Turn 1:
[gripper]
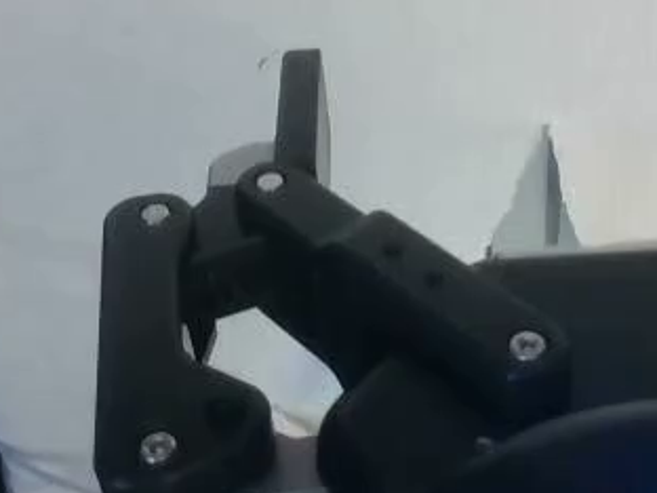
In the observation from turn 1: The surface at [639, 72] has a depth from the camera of 66.4 cm.
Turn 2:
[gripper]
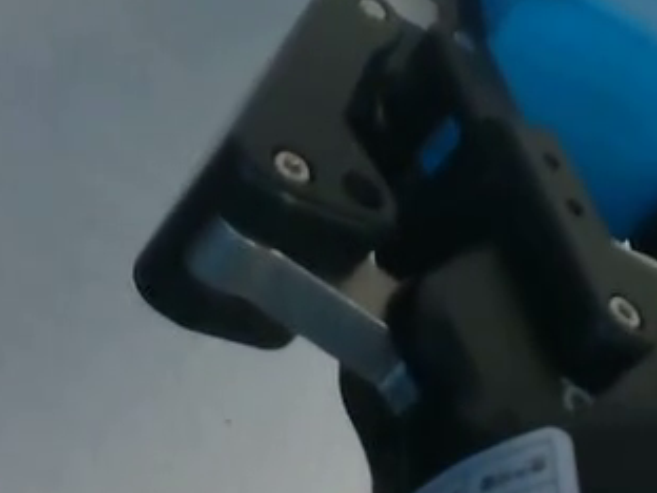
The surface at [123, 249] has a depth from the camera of 44.7 cm.
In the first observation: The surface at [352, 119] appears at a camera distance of 69.2 cm.
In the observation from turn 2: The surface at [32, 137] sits 41.7 cm from the camera.
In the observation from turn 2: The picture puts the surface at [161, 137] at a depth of 41.6 cm.
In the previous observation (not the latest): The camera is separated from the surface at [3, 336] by 83.4 cm.
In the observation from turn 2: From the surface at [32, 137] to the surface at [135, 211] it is 4.2 cm.
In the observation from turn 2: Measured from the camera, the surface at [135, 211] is 43.6 cm away.
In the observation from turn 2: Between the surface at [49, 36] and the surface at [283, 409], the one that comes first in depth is the surface at [49, 36].
